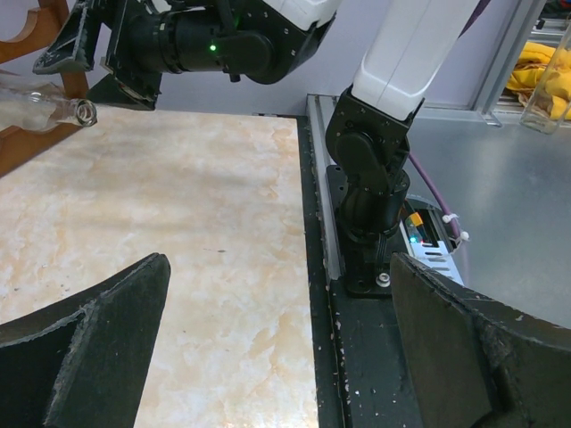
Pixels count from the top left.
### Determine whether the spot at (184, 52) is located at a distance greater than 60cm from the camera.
No.

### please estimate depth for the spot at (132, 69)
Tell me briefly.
I'd estimate 38.8cm.

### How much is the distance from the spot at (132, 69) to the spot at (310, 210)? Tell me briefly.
approx 24.0cm

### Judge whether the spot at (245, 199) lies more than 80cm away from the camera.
No.

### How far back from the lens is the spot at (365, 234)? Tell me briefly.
Estimated at 39.1cm.

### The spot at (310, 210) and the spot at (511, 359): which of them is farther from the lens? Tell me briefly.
The farther one is the spot at (310, 210).

